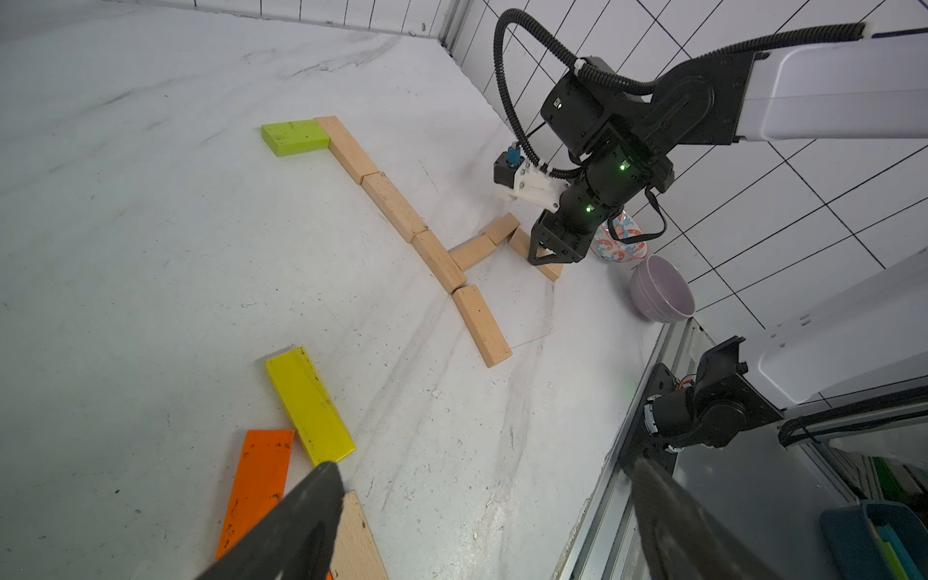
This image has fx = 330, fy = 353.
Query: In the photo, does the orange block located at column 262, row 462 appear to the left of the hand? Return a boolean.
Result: True
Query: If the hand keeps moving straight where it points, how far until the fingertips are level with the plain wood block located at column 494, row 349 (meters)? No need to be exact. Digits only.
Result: 0.23
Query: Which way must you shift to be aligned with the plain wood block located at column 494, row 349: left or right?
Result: right
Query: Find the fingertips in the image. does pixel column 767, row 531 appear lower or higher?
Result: Lower
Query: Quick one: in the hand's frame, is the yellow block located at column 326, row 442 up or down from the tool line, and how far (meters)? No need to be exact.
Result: 0.11 down
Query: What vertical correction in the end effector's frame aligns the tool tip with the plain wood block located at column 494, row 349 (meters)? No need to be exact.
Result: 0.13 down
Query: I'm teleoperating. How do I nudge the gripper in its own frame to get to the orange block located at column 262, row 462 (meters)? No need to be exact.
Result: 0.15 left, 0.10 down, 0.08 forward
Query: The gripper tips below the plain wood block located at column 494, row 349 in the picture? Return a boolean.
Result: True
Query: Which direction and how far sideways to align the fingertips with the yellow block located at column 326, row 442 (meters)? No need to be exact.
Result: 0.11 left
